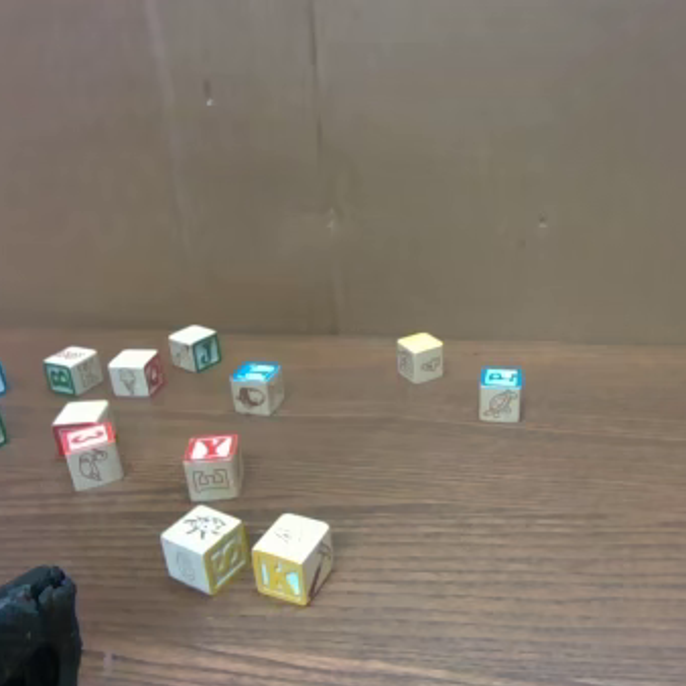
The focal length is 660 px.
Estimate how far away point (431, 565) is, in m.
0.358
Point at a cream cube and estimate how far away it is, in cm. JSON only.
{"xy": [206, 540], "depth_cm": 33.5}
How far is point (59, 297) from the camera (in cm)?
69.2
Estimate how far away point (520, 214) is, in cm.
58.1
